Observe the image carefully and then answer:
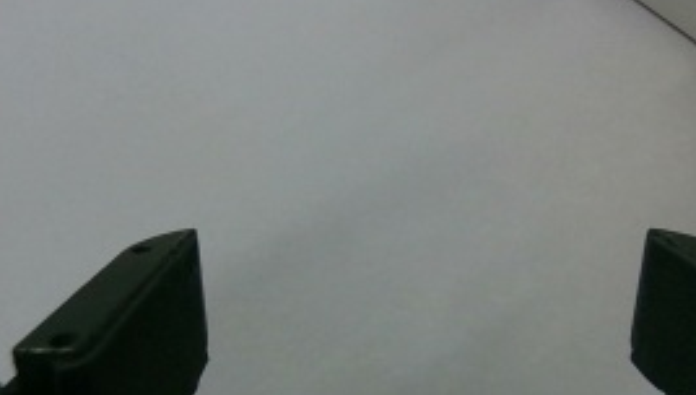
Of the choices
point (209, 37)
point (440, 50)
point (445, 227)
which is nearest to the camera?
point (445, 227)

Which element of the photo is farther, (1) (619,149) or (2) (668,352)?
(1) (619,149)

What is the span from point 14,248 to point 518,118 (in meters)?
0.19

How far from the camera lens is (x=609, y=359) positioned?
15.4 centimetres

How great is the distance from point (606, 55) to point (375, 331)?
15.0cm

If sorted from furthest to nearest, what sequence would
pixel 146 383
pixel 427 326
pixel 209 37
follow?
1. pixel 209 37
2. pixel 427 326
3. pixel 146 383

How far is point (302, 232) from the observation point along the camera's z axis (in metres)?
0.19

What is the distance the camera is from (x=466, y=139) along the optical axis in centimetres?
20.9

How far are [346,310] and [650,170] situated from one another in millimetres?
116

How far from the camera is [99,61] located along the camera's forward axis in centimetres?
26.4

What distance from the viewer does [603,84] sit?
0.22 m

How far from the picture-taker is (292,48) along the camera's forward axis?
0.830 ft

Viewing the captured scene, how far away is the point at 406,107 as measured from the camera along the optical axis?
0.22 metres

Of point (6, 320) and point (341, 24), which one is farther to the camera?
point (341, 24)

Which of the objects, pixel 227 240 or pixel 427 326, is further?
pixel 227 240

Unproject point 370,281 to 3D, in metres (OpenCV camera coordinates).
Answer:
(0.007, 0.027, 0.179)

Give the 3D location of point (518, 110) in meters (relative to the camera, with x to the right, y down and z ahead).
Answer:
(0.065, -0.033, 0.215)

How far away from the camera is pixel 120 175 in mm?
220

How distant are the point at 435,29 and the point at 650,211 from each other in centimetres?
12.1

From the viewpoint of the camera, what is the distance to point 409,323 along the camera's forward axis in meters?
0.17

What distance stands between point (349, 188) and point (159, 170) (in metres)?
0.07

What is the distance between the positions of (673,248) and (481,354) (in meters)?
0.09

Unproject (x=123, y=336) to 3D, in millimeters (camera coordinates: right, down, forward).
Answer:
(-28, 18, 72)
